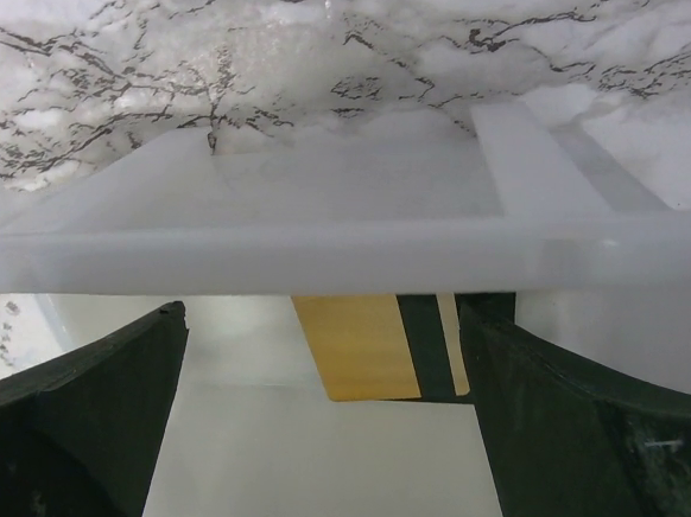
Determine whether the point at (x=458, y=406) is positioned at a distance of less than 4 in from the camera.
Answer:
No
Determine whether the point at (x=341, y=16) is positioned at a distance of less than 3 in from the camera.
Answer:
No
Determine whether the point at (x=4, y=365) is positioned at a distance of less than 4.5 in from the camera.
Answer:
No
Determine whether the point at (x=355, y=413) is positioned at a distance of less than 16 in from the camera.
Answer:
Yes
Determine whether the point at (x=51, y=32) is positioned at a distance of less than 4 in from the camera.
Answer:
No
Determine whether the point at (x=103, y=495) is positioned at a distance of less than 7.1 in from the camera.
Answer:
Yes
